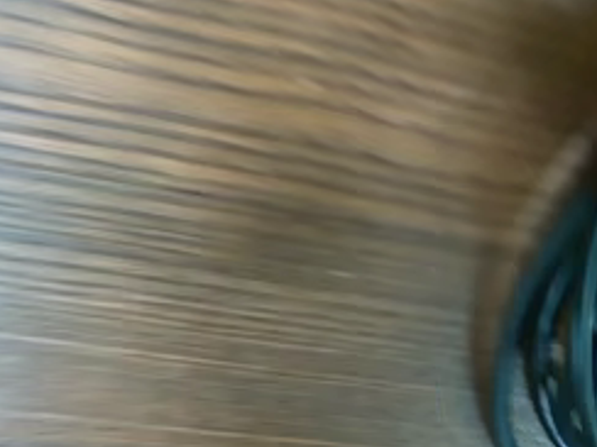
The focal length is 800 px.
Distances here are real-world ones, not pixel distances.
The distance from pixel 551,181 to pixel 253,157 is 48 mm.
In this image, the depth of pixel 196,135 is roughly 121 mm.
The 3D distance between pixel 231,47 and pixel 461,230 comes to 46 mm.
The camera sees pixel 231,47 at a depth of 116 mm.
The 3D distance between pixel 196,135 and pixel 390,64 comes to 30 mm.
